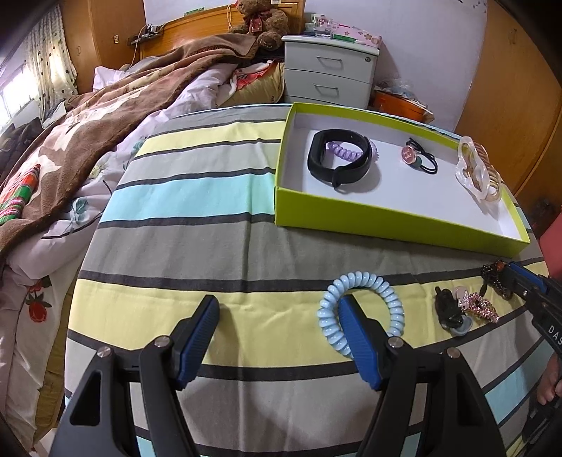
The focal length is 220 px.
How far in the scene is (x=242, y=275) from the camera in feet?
0.424

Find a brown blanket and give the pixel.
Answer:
(105, 116)

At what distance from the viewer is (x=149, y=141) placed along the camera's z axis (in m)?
0.226

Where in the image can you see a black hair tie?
(420, 156)

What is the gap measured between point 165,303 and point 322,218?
0.371ft

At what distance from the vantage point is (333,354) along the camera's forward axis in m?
0.104

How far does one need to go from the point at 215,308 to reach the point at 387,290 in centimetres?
10.2

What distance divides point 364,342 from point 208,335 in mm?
72

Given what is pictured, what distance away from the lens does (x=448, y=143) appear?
0.629ft

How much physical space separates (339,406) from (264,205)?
0.464ft

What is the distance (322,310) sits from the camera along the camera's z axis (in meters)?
0.113

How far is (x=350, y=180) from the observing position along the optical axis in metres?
0.160

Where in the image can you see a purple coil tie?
(342, 151)

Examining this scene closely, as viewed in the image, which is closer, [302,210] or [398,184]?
[302,210]

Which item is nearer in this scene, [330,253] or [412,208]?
[330,253]

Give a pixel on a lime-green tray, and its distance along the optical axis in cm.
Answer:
(383,220), 12.5 cm

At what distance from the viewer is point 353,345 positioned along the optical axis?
0.089 meters

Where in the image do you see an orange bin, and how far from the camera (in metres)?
[400,104], 0.818 metres

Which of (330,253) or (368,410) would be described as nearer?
(368,410)

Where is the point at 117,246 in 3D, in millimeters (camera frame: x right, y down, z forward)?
(-129, 4, 139)

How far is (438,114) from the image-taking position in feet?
2.904

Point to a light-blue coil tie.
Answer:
(362,309)

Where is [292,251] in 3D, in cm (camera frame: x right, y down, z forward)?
(1.0, 0.6, 13.8)
